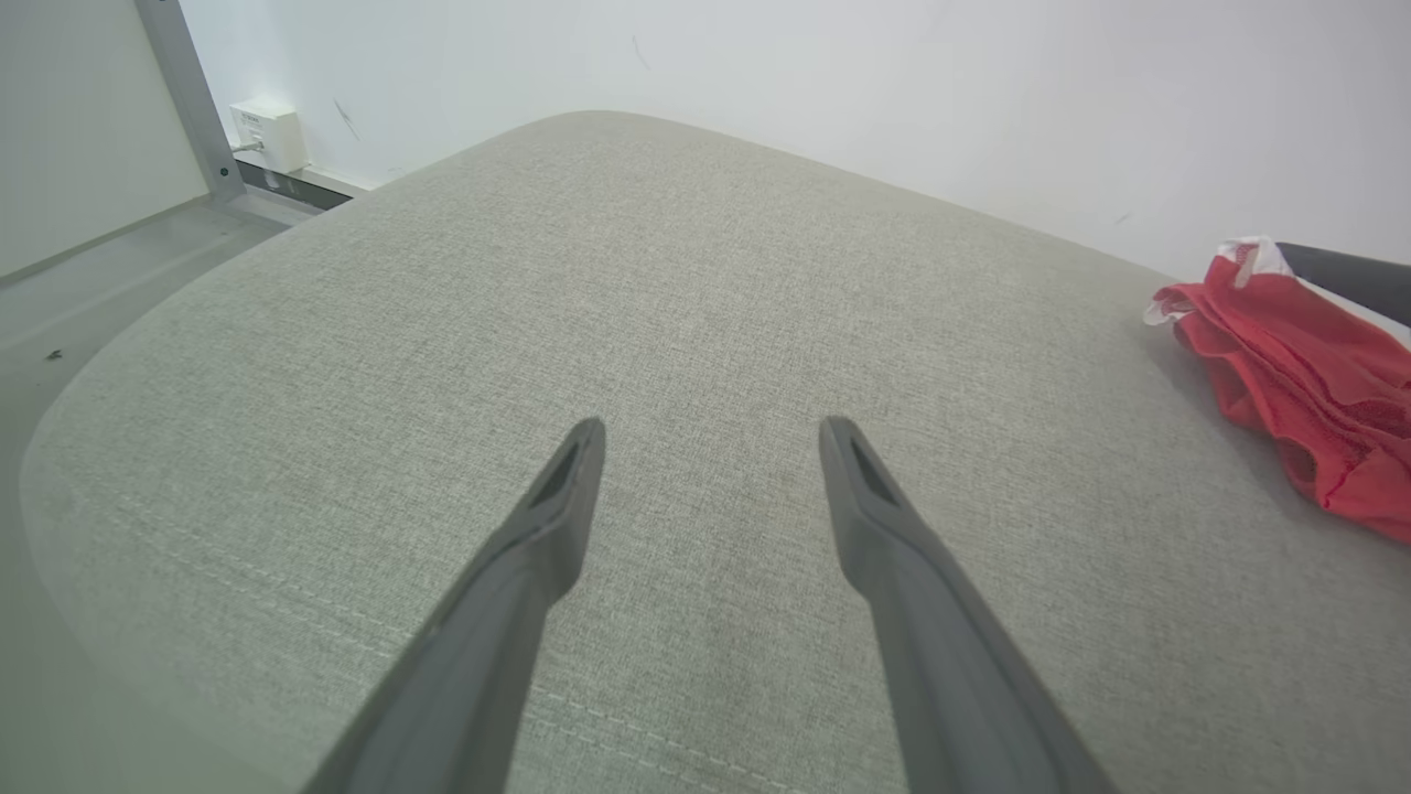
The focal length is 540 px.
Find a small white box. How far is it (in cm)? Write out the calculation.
Pixel: (267, 122)
Endpoints: (259, 98), (281, 172)
Span in the image = √((281 − 259)² + (172 − 98)²) = 77 px
Actual span ≈ 11.3 cm
Depth = focal length × actual span / span in the image = 540 × 11.3 / 77 = 79.2 cm
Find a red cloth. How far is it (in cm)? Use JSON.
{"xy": [1305, 365], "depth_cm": 24.4}
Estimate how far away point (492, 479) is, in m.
0.198
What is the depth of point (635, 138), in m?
0.427
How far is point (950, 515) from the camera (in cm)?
21.0
